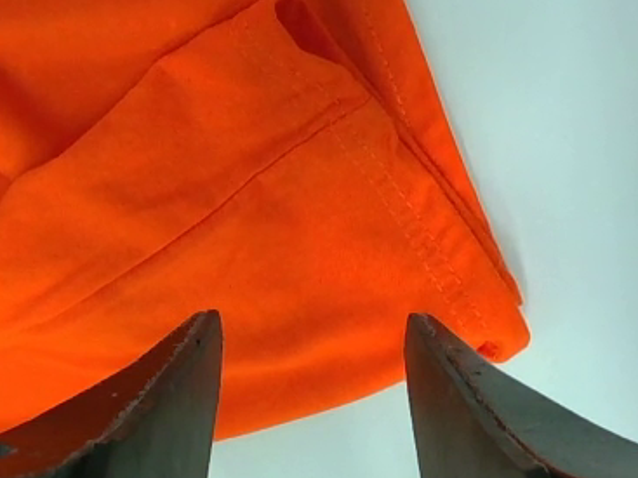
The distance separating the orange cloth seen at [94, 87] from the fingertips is 11cm.
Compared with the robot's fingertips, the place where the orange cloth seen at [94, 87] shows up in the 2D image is higher.
